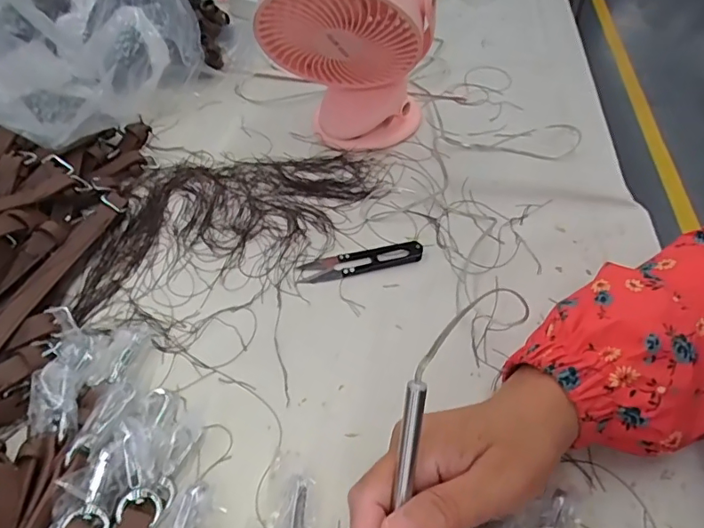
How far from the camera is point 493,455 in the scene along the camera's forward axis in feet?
0.771

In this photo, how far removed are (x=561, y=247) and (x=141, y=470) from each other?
35.2 centimetres

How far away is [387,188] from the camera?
452mm

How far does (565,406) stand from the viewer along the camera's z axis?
271mm

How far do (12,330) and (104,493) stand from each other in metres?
0.130

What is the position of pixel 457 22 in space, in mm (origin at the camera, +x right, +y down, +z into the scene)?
(149, -342, 710)

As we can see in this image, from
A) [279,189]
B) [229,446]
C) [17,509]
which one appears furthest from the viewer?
[279,189]

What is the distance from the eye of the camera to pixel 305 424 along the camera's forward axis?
327 millimetres

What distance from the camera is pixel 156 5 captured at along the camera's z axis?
464 millimetres

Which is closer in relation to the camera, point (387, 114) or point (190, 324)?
point (190, 324)

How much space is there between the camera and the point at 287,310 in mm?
379

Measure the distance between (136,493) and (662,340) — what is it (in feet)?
0.993

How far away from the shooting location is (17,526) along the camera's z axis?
25.6cm

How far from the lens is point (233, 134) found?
0.497 meters

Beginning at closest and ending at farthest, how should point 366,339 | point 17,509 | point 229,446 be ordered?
point 17,509
point 229,446
point 366,339

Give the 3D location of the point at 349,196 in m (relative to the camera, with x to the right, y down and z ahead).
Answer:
(-0.002, -0.061, 0.452)

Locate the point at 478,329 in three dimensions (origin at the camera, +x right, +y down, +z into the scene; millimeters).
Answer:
(95, 49, 374)

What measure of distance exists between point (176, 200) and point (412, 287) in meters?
0.220

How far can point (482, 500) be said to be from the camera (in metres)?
0.223

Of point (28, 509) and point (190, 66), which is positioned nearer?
point (28, 509)

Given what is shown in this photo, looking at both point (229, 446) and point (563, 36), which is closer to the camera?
point (229, 446)

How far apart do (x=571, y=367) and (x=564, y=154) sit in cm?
27.2

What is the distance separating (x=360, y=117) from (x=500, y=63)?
221mm
